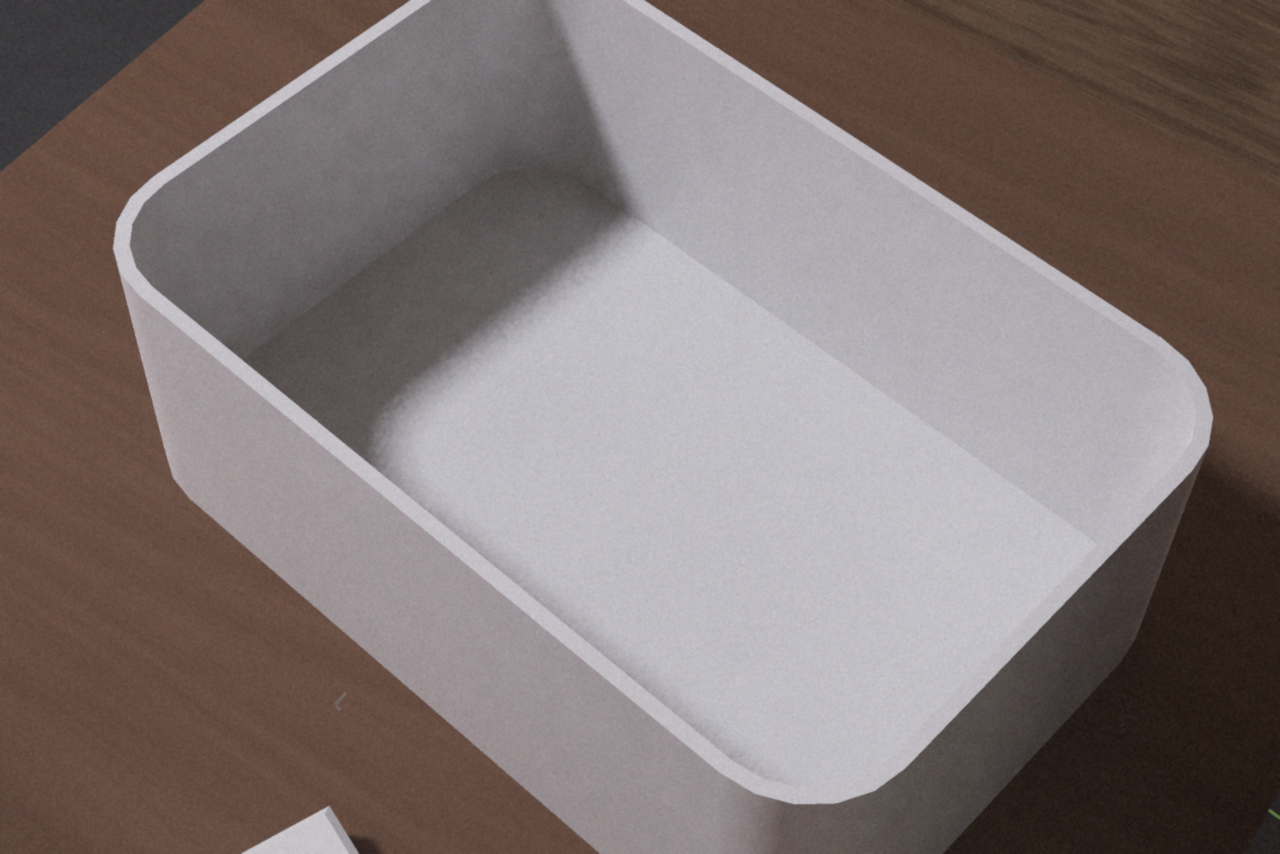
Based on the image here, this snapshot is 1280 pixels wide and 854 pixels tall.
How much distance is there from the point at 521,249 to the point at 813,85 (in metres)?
0.099

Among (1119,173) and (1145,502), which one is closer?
(1145,502)

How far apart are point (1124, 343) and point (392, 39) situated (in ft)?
0.590

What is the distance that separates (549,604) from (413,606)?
5.1cm

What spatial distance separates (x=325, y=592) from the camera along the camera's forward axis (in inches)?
19.50

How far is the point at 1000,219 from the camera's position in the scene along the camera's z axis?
580 millimetres

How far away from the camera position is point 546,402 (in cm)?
53.9

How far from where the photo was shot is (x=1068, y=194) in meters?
0.586

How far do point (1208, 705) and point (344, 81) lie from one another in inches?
9.40

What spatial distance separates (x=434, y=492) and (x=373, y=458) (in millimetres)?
18

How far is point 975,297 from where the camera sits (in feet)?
1.618

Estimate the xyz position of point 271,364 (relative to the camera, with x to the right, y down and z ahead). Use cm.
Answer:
(-8.9, -1.5, 54.4)

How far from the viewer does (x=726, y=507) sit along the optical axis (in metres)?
0.521

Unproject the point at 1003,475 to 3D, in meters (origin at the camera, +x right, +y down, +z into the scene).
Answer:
(0.085, 0.011, 0.527)

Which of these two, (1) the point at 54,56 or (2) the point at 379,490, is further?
(1) the point at 54,56

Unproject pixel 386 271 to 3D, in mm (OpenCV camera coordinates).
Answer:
(-63, -39, 562)

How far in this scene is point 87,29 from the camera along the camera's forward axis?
1887 millimetres

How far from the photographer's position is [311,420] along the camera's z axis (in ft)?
1.463

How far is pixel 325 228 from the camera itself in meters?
0.539

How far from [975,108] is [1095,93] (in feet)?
0.816

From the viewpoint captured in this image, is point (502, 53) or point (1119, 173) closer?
point (502, 53)

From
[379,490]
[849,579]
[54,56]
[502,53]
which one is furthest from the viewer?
[54,56]

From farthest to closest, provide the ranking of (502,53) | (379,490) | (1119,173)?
(1119,173), (502,53), (379,490)
